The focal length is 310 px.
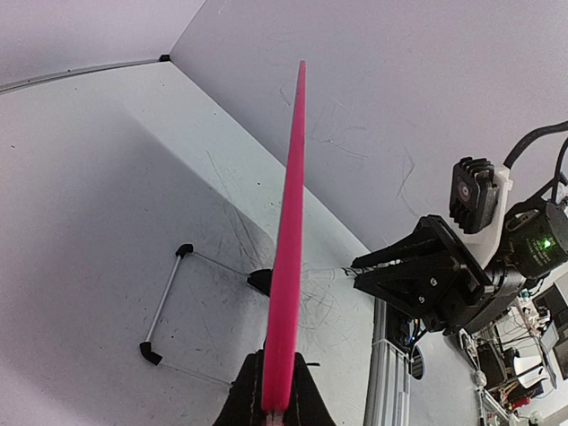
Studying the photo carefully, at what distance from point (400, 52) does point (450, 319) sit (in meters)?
0.542

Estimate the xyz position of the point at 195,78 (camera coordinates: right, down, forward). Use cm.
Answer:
(-22.0, -33.5, 69.0)

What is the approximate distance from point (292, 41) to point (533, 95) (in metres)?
0.559

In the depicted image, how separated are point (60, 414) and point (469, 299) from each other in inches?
13.59

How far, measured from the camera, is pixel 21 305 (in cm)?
19.2

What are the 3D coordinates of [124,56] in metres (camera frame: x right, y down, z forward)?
(-0.338, -0.331, 0.529)

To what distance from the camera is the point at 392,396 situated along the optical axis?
1.418 feet

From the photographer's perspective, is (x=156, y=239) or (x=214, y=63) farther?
(x=214, y=63)

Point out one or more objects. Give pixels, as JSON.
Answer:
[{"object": "wire stand", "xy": [170, 282]}]

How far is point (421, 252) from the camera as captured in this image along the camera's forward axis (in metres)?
0.241

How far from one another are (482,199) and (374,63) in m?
0.495

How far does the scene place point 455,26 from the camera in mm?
483

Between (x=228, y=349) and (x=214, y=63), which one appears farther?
(x=214, y=63)

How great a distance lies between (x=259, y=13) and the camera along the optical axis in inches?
22.95

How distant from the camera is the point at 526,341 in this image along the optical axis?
219.3 centimetres

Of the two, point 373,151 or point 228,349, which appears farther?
point 373,151

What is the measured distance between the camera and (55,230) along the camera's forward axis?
0.836ft

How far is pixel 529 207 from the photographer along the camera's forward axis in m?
0.215
